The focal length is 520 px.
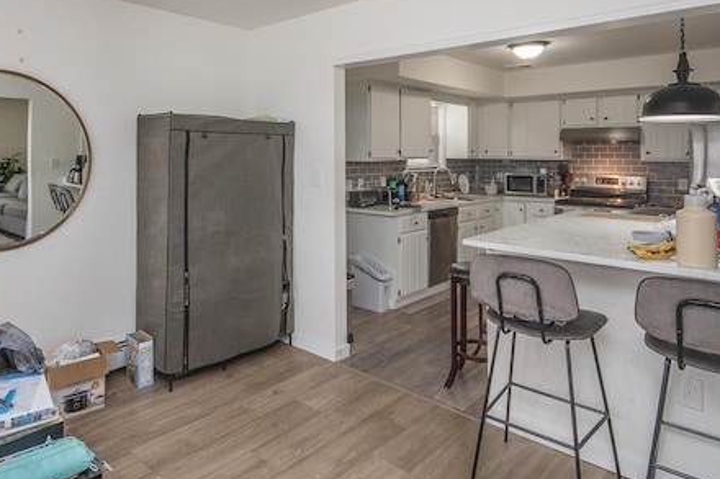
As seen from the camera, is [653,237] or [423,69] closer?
[653,237]

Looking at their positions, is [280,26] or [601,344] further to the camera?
[280,26]

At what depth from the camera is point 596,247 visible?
263 centimetres

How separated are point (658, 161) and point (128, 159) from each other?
5.55 meters

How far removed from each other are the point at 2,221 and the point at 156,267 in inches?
36.4

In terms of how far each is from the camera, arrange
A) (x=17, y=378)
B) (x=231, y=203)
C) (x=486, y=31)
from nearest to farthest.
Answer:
(x=17, y=378)
(x=486, y=31)
(x=231, y=203)

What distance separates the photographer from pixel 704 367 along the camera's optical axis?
196cm

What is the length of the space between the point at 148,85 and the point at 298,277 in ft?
5.84

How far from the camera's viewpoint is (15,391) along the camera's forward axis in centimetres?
127

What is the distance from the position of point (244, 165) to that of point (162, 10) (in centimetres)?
127

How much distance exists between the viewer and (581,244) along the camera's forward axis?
2722mm

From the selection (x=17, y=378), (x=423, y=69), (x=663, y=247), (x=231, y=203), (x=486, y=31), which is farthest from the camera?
(x=423, y=69)

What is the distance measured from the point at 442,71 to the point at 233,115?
2492mm

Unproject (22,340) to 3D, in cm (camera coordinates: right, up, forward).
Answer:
(-101, -30, 148)

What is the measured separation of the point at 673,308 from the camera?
2.00m

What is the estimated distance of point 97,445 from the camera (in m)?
2.62

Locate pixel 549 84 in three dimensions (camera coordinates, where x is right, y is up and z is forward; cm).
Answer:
(224, 186, 640)

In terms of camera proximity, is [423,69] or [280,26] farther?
[423,69]

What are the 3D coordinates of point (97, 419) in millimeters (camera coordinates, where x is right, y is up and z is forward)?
(-1503, -1028, 2880)

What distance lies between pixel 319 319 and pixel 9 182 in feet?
7.41

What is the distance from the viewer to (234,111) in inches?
163

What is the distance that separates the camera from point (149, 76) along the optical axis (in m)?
3.55

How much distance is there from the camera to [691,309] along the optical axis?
1954mm
